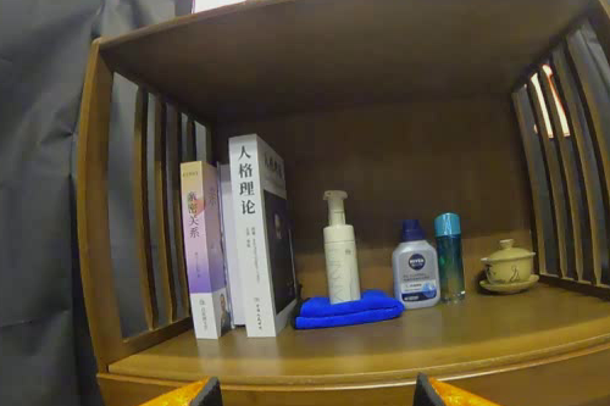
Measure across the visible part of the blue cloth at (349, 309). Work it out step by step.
Actual size ~ 12.7 cm
Edges: (299, 315), (401, 303)
Apparent size = sqrt((401 - 299)**2 + (315 - 303)**2) = 103 px
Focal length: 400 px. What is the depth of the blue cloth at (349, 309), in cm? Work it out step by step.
Distance = focal length * actual size / apparent size = 400 * 12.7 / 103 = 49.3 cm
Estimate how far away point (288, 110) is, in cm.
64.2
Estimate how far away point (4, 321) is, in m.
0.60
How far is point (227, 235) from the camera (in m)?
0.48
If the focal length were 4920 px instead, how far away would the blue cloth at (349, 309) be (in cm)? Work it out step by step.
Distance = focal length * actual size / apparent size = 4920 * 12.7 / 103 = 606.6 cm
